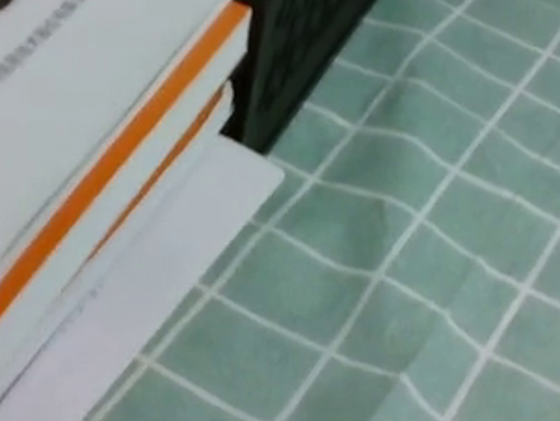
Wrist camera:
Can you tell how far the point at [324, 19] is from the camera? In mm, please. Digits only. 453
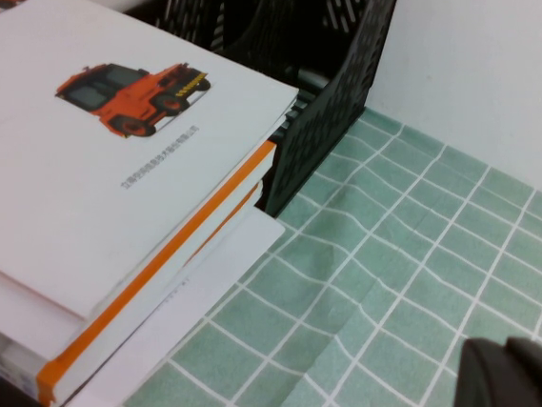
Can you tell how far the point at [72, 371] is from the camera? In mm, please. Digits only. 220
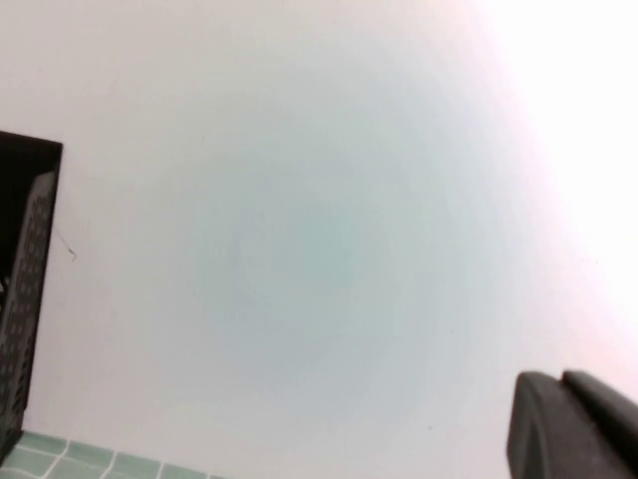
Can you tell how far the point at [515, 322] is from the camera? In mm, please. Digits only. 565
